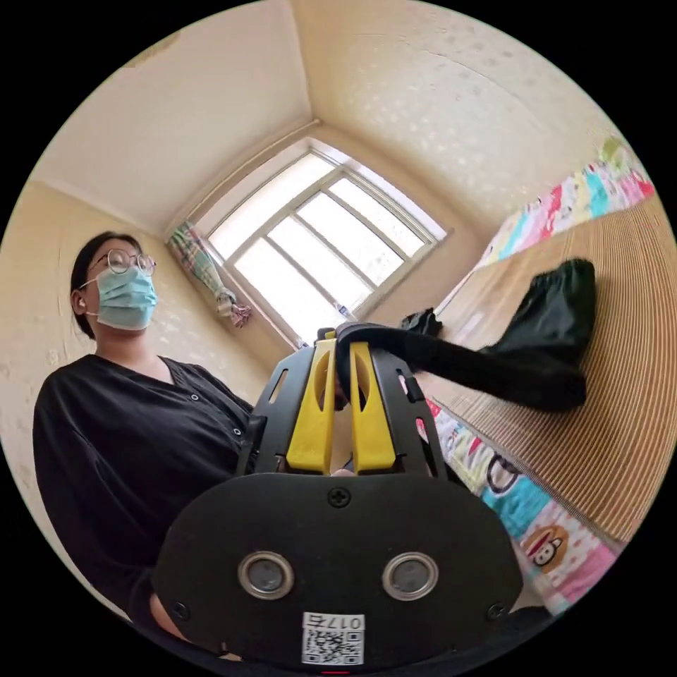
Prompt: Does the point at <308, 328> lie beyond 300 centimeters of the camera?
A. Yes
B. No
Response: B

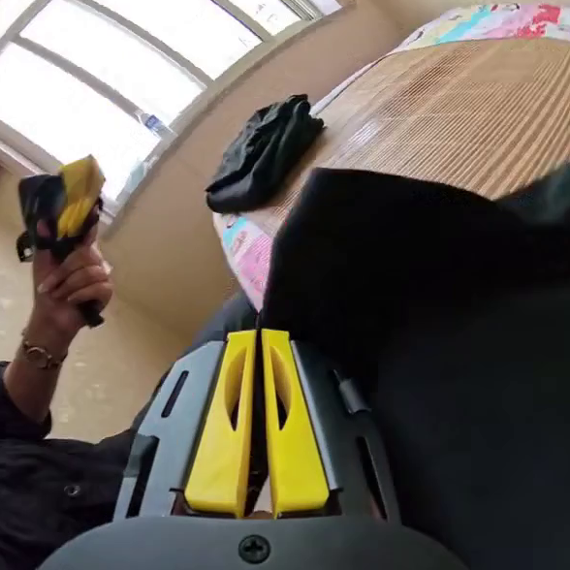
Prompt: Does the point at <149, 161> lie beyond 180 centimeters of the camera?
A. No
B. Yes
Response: A

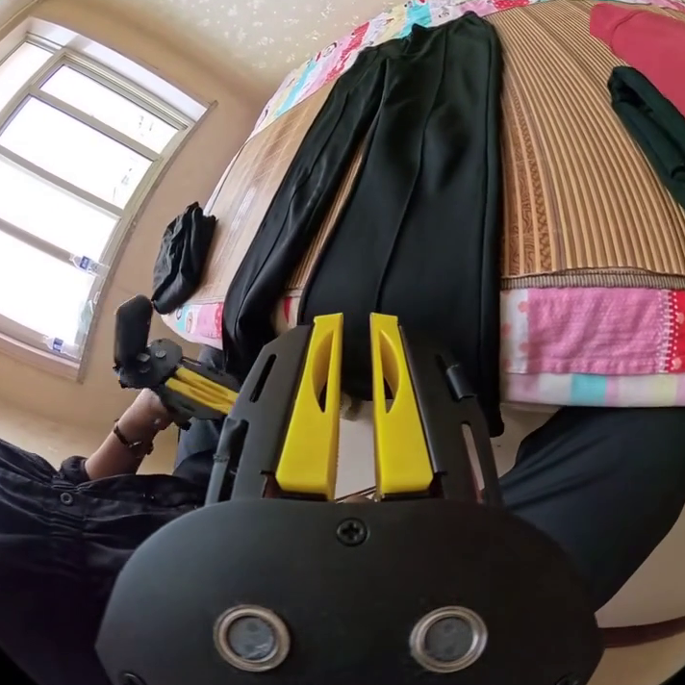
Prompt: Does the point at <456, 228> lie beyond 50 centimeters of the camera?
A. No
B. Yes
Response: A

